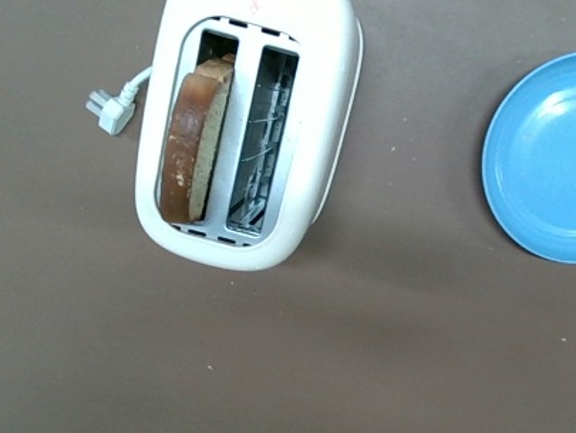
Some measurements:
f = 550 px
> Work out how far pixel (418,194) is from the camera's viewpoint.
0.535 m
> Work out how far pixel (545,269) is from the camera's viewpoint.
0.531 m
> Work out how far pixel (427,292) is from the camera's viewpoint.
0.553 m
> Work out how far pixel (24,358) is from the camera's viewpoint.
0.631 m
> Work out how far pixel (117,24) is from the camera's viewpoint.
0.545 m
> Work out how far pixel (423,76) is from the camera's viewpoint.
0.514 m
